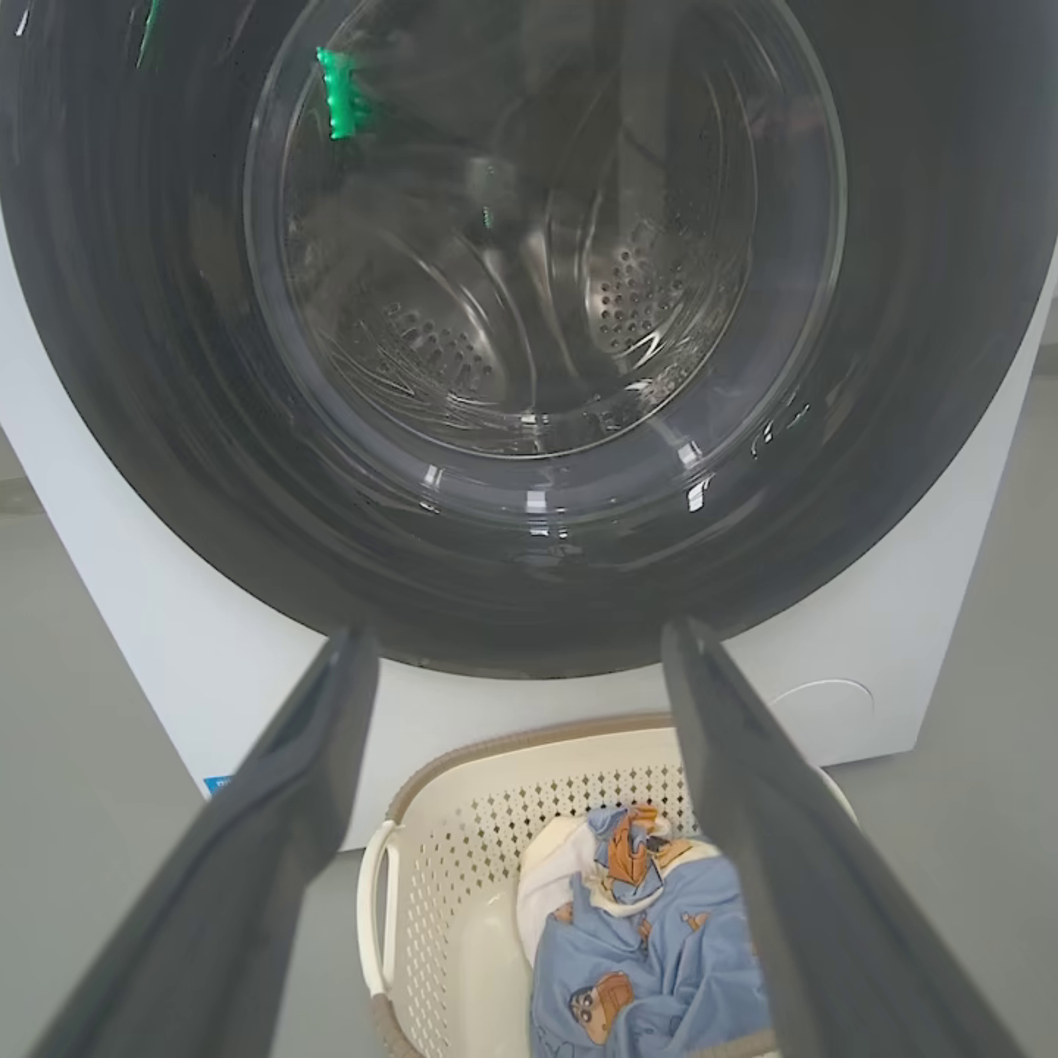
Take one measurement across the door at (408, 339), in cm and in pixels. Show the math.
Real size: about 46.2 cm
Opposite edges: (41, 339), (1021, 339)
Apparent size = 1021 - 41 = 980 px
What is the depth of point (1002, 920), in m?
0.51
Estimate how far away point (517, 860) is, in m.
0.55
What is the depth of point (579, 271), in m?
0.42
